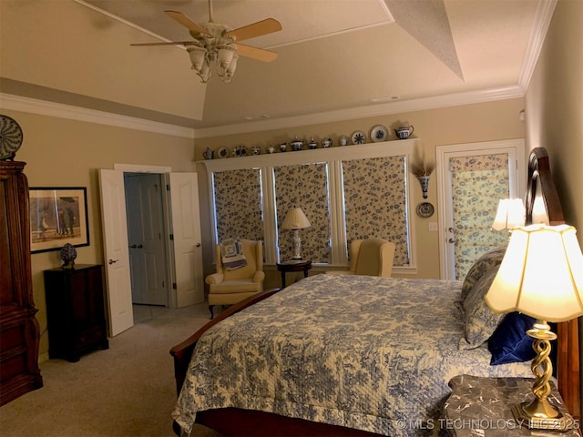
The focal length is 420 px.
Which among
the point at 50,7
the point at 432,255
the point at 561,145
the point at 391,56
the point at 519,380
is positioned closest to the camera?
the point at 519,380

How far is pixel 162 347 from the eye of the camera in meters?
4.48

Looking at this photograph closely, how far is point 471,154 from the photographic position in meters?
5.11

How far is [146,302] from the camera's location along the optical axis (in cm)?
645

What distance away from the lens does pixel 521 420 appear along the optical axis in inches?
59.2

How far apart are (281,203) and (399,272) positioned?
1.92 metres

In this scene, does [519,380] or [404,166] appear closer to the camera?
[519,380]

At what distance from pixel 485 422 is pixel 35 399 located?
11.4 ft

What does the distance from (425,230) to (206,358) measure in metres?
3.67

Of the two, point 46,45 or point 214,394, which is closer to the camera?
point 214,394

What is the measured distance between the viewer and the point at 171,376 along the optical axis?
374cm

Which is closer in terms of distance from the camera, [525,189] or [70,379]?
[70,379]

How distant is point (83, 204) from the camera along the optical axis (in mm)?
4785

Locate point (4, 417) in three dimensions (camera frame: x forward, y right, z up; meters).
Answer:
(3.15, -2.15, -1.49)

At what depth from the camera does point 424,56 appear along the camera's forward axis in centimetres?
438

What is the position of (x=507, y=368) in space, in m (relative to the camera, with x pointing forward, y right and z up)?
(1.99, 1.02, -0.71)

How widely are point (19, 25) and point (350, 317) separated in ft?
10.9

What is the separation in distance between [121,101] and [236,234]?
103 inches

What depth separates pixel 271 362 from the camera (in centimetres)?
237

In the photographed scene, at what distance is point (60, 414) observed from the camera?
3160 millimetres

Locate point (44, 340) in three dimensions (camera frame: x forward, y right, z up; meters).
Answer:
(4.30, -2.53, -1.24)

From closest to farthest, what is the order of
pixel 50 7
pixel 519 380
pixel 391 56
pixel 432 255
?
pixel 519 380
pixel 50 7
pixel 391 56
pixel 432 255

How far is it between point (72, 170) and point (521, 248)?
4612 mm
